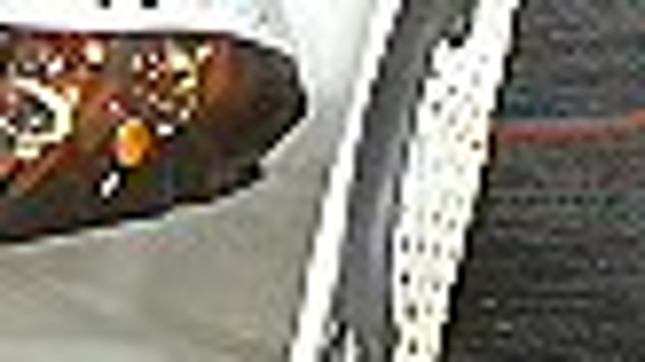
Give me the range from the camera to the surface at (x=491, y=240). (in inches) about 15.2 in
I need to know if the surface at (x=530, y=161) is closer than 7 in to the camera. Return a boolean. false
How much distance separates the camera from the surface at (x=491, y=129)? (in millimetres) about 392 mm
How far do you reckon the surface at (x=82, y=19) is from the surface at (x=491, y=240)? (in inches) about 9.5 in
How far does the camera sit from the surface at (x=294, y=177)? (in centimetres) about 40.9 cm
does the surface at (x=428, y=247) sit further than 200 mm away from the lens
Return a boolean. true
